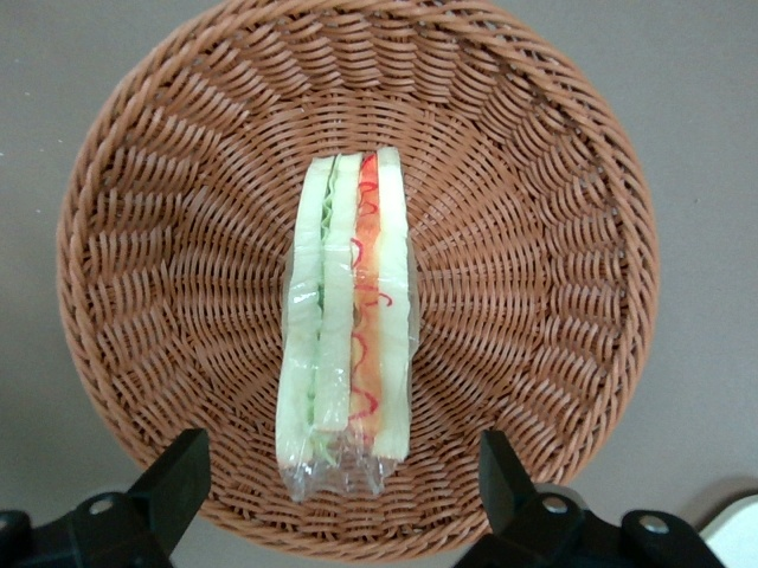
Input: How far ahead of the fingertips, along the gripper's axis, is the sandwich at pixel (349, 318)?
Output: About 1.5 cm, forward only.
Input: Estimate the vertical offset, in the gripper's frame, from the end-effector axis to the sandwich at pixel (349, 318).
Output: Move the gripper 4.0 cm up.
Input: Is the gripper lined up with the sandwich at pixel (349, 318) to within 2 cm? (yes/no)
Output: No.
